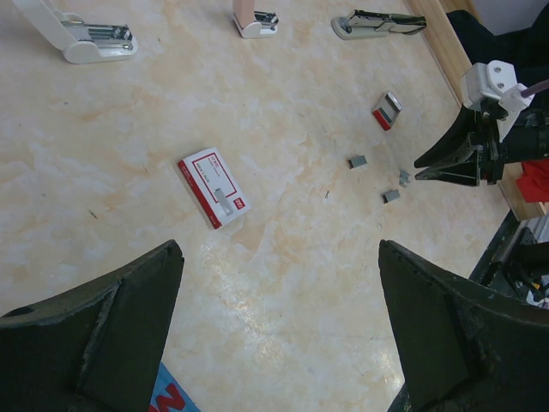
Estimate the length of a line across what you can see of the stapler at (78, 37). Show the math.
Physical span ≈ 7.8 cm
Edges: (32, 23), (133, 54)
Span in pixels = √((133 − 32)² + (54 − 23)²) = 106 px
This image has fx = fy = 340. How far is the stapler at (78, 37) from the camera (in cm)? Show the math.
Depth = focal length × physical span / span in pixels = 340 × 7.8 / 106 = 25.0 cm
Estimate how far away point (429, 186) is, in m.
0.55
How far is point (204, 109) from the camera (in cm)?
33.5
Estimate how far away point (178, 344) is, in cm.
25.9
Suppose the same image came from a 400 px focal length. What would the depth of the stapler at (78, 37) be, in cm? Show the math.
Depth = focal length × physical span / span in pixels = 400 × 7.8 / 106 = 29.4 cm
